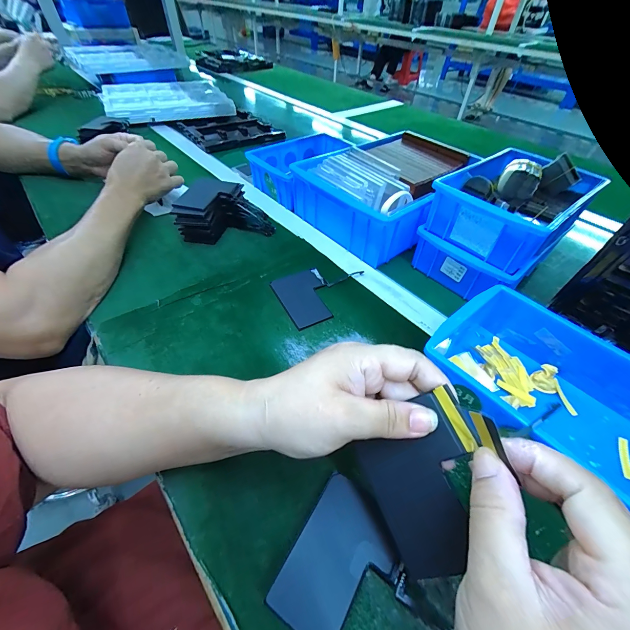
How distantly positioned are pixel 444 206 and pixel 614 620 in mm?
351

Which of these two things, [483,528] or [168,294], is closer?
[483,528]

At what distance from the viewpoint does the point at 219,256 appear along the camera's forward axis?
1.375 ft

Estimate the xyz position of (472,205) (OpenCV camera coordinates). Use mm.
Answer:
(175, -121, 327)

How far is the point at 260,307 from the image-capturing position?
0.362m

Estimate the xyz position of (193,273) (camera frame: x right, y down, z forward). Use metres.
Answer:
(-0.164, -0.056, 0.398)

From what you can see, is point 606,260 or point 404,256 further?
point 404,256

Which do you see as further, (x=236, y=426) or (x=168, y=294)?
(x=168, y=294)

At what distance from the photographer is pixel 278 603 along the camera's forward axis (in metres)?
0.178

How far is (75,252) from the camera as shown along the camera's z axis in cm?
33.4

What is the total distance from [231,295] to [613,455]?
408 mm

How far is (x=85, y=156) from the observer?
1.671ft

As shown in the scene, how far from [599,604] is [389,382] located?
0.109 m

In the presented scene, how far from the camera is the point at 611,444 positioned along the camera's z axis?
0.844 feet

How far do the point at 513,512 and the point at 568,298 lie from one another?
0.267 m

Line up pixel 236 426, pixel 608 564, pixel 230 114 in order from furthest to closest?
1. pixel 230 114
2. pixel 236 426
3. pixel 608 564

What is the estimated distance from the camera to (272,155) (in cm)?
58.2

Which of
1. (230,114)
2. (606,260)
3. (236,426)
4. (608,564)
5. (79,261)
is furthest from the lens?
(230,114)

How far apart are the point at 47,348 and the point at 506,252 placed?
0.498m

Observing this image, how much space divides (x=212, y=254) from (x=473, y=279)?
35.0 cm

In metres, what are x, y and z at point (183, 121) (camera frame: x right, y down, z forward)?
(-0.358, -0.526, 0.800)

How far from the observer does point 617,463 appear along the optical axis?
0.246m

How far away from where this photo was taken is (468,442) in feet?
0.518
